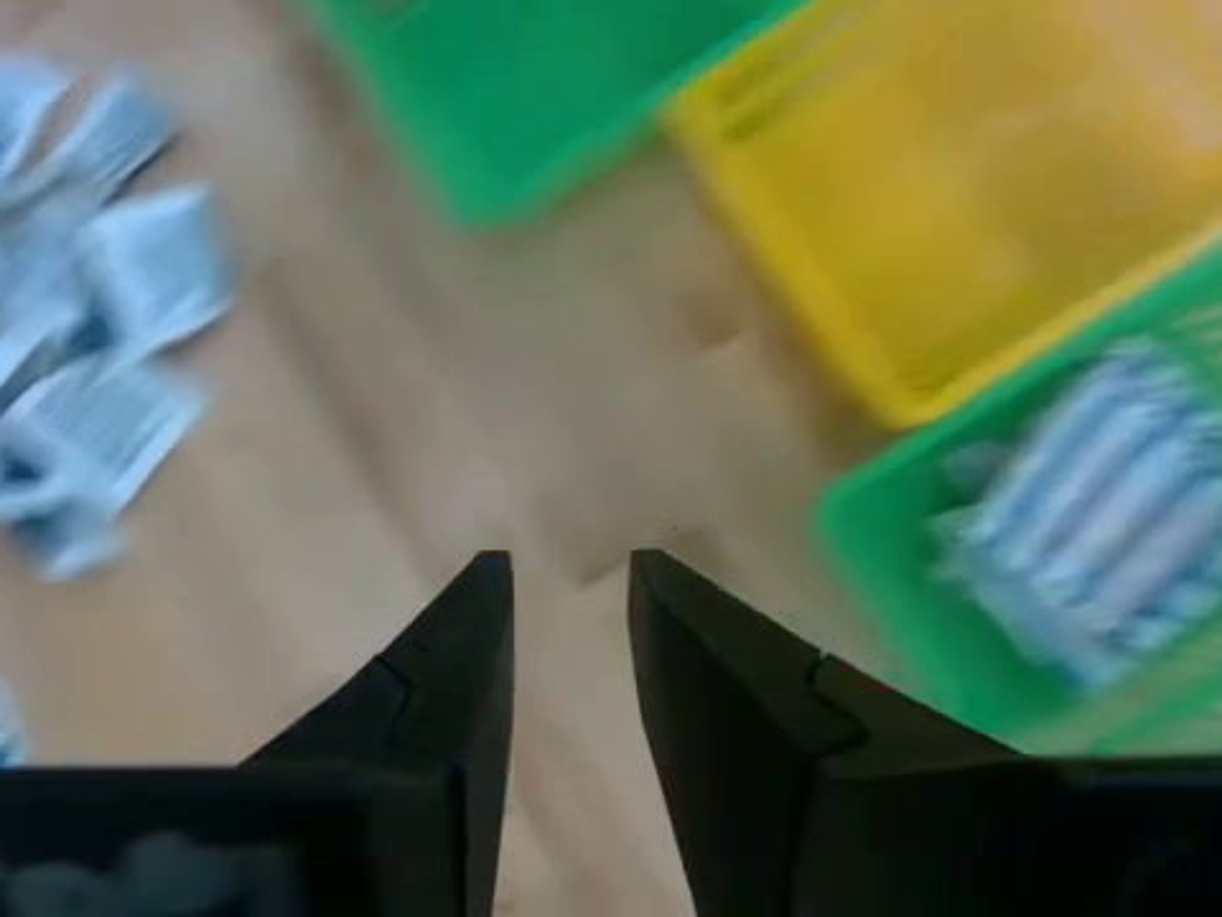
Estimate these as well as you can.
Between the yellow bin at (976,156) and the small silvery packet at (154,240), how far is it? 27.7 cm
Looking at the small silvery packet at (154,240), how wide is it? 4.5 cm
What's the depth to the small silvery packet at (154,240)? 28.8 cm
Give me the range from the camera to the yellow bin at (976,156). 26.9 cm
